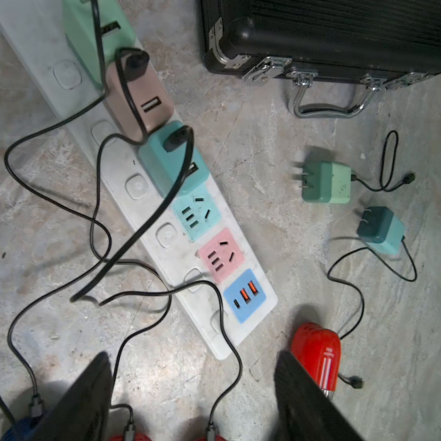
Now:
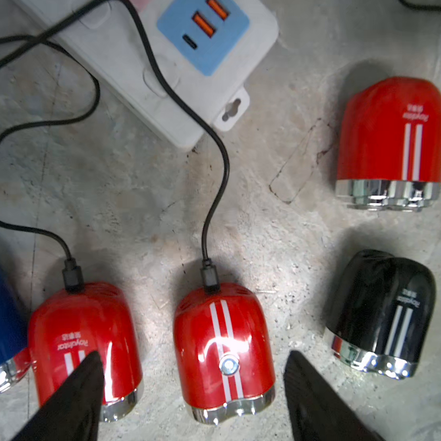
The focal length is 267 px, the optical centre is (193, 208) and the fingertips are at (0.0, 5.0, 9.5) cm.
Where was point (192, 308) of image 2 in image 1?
out of view
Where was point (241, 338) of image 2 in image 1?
out of view
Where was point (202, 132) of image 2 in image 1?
[231, 352]
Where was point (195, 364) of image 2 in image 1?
out of view
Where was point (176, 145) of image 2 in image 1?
[217, 358]
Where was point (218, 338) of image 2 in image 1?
out of view
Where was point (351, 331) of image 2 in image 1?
out of view
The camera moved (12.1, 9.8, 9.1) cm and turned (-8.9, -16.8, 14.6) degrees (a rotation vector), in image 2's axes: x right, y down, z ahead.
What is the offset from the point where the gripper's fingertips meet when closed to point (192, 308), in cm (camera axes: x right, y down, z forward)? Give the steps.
In image 1: out of view, so can't triangulate
Depth by eye ≈ 14.9 cm
Right of the camera ≈ 0.0 cm
Down from the camera ≈ 5.2 cm
From the fingertips = (right, down, depth) − fingertips = (0.0, 5.2, 14.9) − (0.0, 5.0, 9.5) = (0.0, 0.2, 5.4) cm
Would the fingertips close on that exact spot? no
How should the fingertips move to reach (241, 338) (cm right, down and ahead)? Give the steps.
In image 1: out of view, so can't triangulate
Depth by eye ≈ 14.5 cm
Right of the camera ≈ 2.6 cm
Down from the camera ≈ 6.6 cm
From the fingertips = (right, down, depth) − fingertips = (2.6, 6.6, 14.5) − (0.0, 5.0, 9.5) = (2.6, 1.6, 5.0) cm
Would the fingertips close on that exact spot? no
